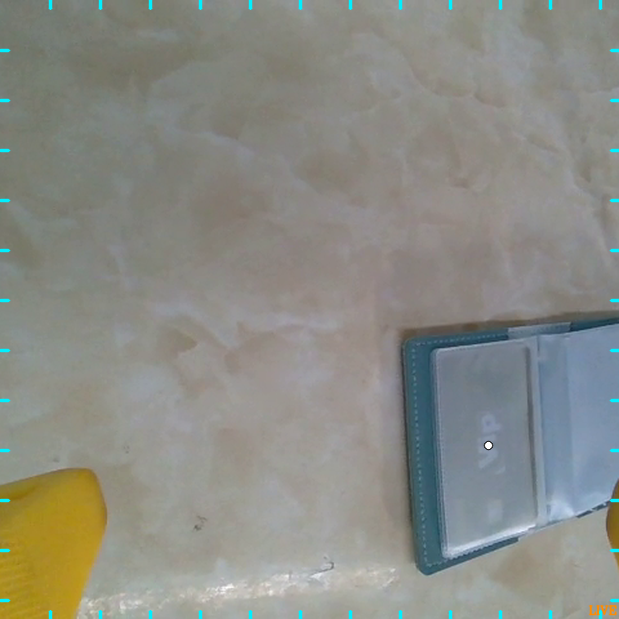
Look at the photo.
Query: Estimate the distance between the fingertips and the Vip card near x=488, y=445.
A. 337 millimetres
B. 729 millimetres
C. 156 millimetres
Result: C
